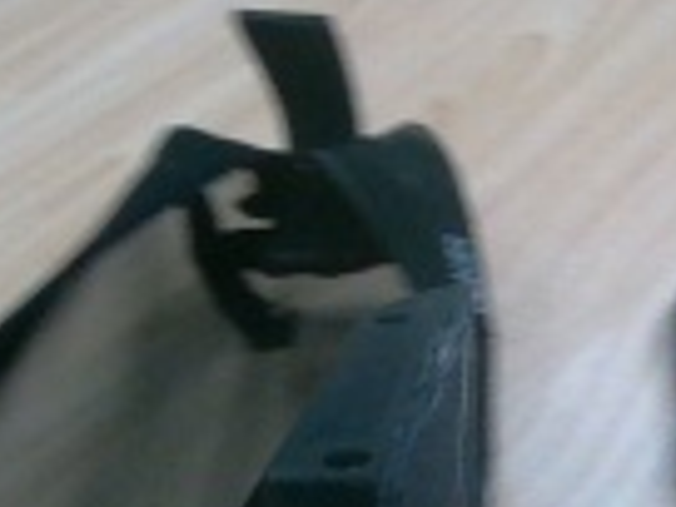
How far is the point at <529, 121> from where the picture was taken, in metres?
Depth: 0.316 m.
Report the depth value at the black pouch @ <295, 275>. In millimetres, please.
Around 258 mm.
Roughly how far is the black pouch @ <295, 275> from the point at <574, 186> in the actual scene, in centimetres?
Straight line: 8.5 cm.
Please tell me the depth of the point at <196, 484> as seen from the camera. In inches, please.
About 9.9 in from the camera.
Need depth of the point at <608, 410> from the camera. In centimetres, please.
24.1 cm.
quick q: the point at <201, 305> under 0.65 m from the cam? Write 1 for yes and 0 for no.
1
